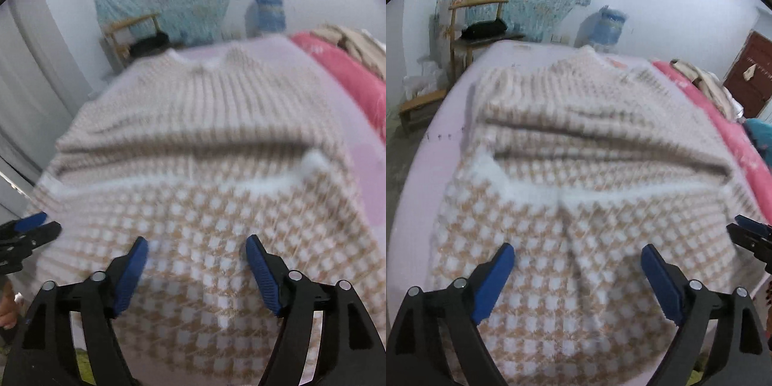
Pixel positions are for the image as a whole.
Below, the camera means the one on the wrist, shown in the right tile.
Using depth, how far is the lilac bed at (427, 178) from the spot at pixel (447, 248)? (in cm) 8.7 cm
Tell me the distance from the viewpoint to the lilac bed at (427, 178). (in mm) 126 mm
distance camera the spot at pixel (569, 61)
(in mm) 264 mm
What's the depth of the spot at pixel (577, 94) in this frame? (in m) 0.206 m
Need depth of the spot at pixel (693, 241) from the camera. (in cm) 11.9 cm
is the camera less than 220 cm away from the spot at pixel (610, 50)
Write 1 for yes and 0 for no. 1
